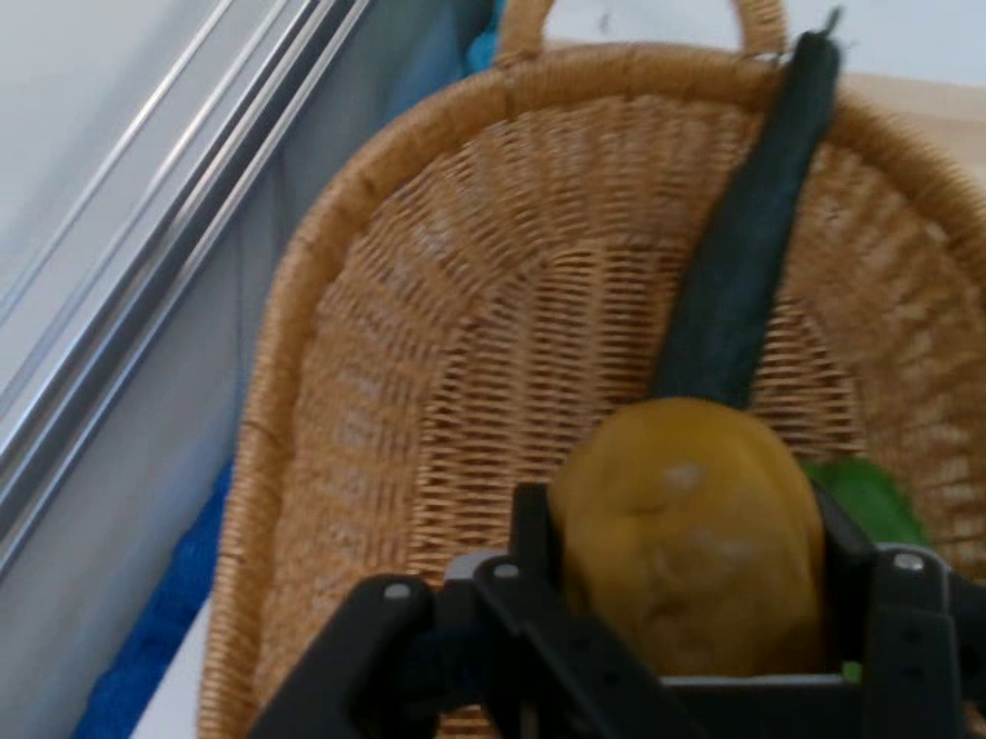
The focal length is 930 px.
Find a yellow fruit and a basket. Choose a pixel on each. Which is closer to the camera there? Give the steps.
Yellow fruit: pixel (686, 511), depth ~ 14.6 cm
Basket: pixel (470, 300), depth ~ 39.8 cm
Compare the depths: 14.6 < 39.8
Closer: yellow fruit
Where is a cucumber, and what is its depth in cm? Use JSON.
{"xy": [724, 307], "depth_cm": 31.5}
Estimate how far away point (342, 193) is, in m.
0.352
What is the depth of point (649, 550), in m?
0.144
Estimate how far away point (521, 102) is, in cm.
37.2
